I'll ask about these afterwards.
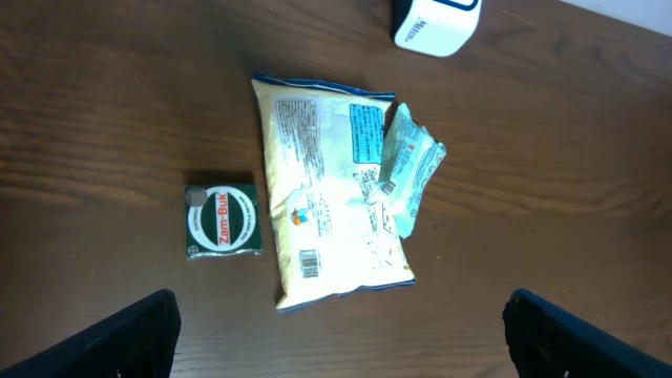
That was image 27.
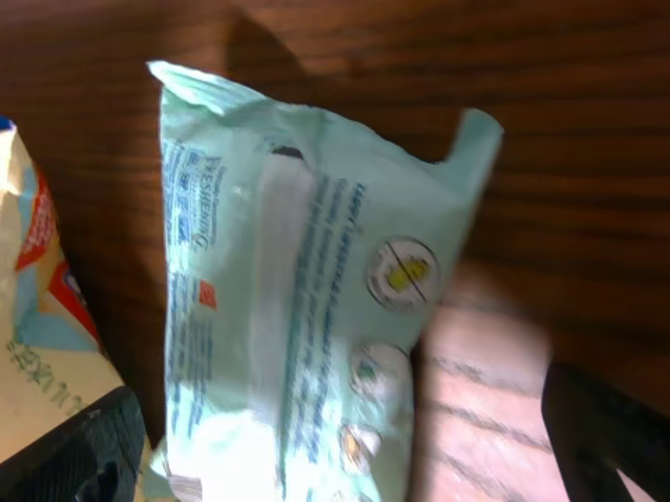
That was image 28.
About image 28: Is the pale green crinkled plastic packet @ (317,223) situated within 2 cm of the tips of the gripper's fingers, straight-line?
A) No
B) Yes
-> A
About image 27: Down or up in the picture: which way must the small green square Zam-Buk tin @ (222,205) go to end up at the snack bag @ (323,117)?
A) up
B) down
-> A
